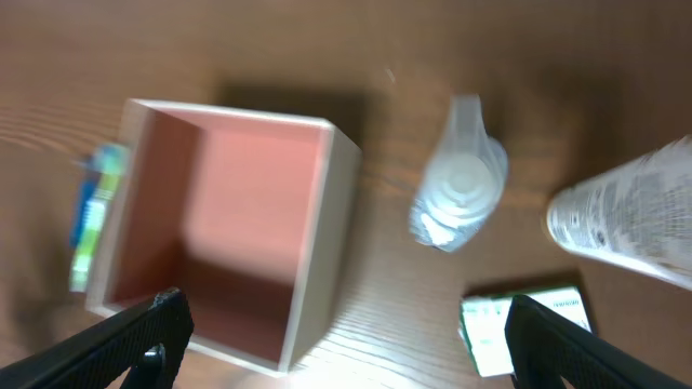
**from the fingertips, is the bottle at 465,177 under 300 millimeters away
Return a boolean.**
True

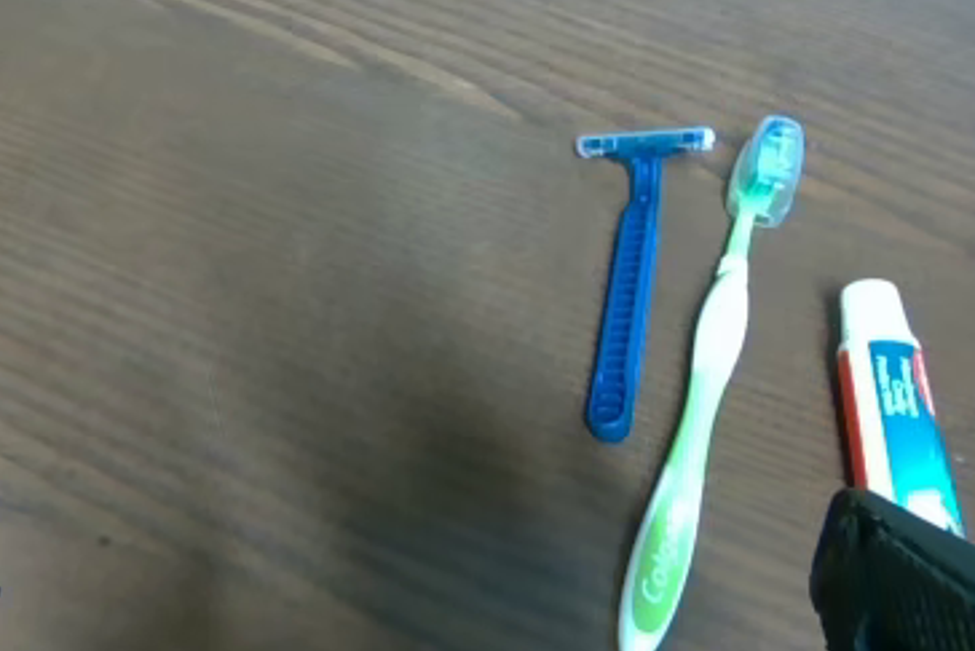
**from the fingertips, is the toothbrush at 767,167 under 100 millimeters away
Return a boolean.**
False

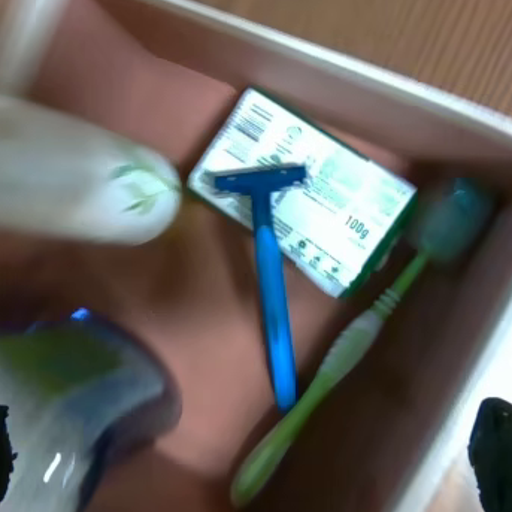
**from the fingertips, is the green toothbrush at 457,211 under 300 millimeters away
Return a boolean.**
True

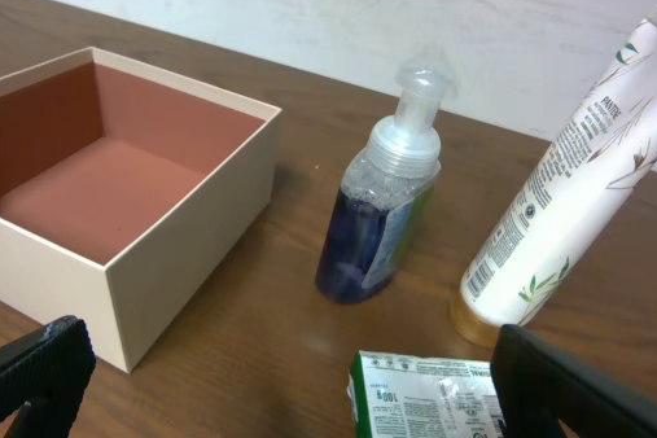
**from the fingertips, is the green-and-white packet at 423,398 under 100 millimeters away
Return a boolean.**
False

